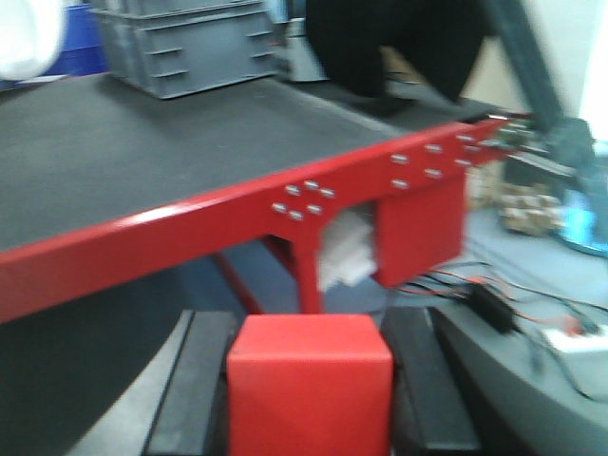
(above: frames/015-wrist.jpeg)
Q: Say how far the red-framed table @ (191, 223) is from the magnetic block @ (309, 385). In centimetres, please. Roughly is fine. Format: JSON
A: {"value_cm": 72}
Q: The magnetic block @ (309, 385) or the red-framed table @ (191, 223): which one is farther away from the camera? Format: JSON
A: {"value": "red-framed table"}
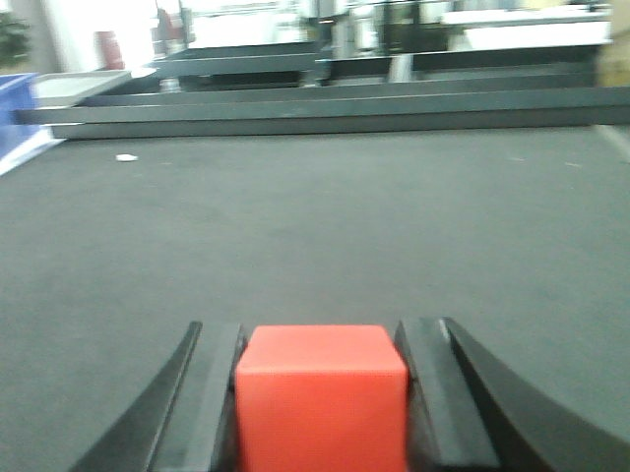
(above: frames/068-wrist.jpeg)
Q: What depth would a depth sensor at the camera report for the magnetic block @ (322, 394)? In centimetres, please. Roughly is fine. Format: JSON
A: {"value_cm": 10}
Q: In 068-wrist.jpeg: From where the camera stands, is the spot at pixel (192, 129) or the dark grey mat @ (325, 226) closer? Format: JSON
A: {"value": "dark grey mat @ (325, 226)"}
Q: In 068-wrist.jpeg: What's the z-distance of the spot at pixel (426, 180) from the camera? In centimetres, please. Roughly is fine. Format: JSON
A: {"value_cm": 83}
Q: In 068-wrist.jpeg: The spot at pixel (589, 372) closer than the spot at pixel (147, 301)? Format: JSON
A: {"value": true}
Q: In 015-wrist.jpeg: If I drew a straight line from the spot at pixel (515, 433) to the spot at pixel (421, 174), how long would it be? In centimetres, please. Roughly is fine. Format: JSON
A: {"value_cm": 95}
